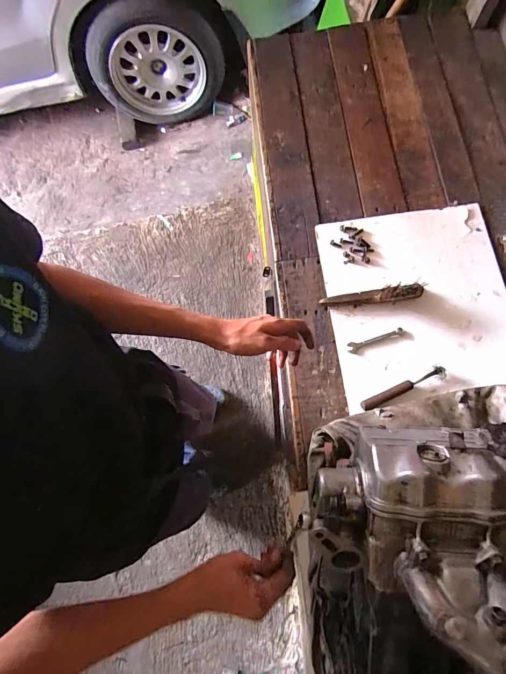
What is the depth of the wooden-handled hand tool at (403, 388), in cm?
70.8
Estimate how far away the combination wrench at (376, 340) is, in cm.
74.3
